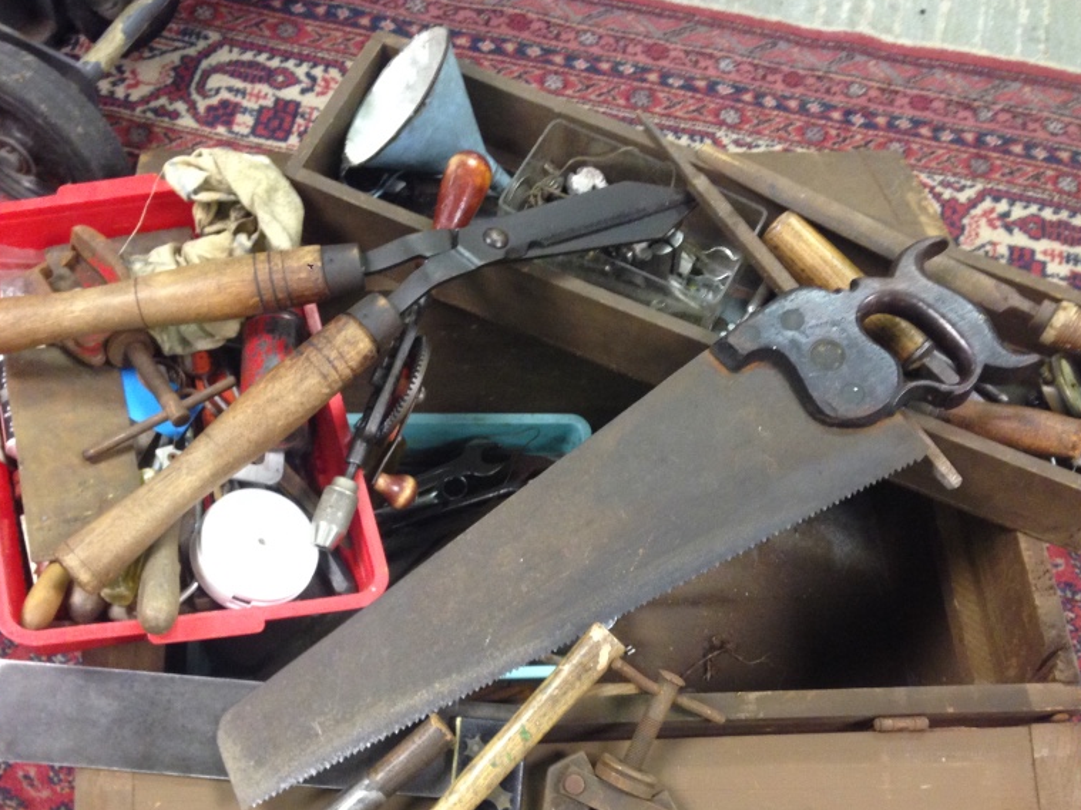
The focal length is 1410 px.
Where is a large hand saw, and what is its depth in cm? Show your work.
Location: (627, 516)
Edge pixels: (231, 766), (966, 305)
Size in pixels = sqrt((966 - 231)^2 + (766 - 305)^2) = 868 px
Physical size: about 64.5 cm
Distance from the camera = focal length * physical size / size in pixels = 1410 * 64.5 / 868 = 104.8 cm
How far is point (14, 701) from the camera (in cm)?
104.3
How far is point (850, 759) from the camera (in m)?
1.091
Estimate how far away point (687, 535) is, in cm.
105.8
